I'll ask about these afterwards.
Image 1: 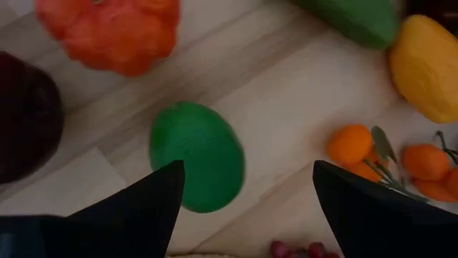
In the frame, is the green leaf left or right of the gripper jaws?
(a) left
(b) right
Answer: b
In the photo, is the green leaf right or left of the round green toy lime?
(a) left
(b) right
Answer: b
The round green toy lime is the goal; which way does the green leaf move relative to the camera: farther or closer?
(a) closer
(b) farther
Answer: a
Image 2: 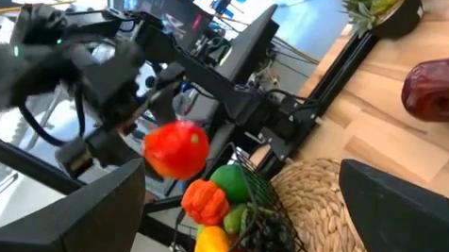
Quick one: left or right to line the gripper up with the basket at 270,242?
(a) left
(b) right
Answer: b
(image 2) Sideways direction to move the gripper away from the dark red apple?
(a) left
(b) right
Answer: a
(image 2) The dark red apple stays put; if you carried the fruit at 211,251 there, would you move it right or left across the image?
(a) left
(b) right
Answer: b
